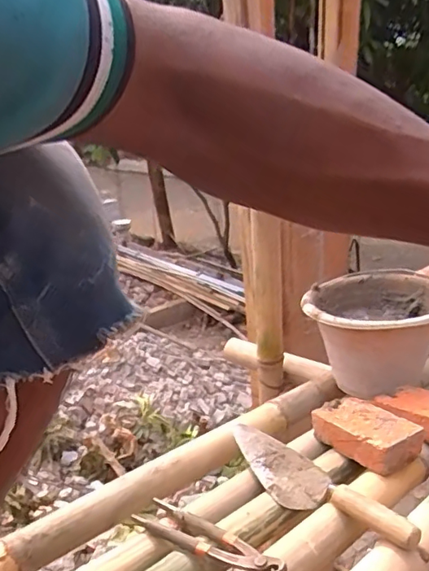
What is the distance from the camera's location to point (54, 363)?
33.6 cm

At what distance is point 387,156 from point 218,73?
9.0 cm

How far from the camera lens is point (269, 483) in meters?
0.640

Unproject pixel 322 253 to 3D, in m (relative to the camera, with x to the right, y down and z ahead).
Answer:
(0.334, -0.087, 1.582)

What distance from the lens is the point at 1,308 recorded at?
0.312m

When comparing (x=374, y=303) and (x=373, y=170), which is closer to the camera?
(x=373, y=170)

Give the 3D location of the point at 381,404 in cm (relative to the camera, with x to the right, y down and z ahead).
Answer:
(25.2, 17.8, 73.1)

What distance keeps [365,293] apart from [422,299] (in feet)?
0.349

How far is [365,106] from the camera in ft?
0.925

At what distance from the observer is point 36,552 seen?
0.613m

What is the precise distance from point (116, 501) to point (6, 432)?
40.7cm

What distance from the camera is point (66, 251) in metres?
0.321

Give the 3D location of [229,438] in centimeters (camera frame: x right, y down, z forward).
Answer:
(2.2, 22.4, 72.6)

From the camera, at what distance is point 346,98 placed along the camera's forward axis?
11.01 inches

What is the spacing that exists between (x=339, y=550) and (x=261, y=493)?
12.8 cm

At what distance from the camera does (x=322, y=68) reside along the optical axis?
0.921 feet

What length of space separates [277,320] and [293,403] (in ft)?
0.841

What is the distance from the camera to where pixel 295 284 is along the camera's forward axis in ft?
4.618

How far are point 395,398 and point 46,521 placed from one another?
1.670 ft
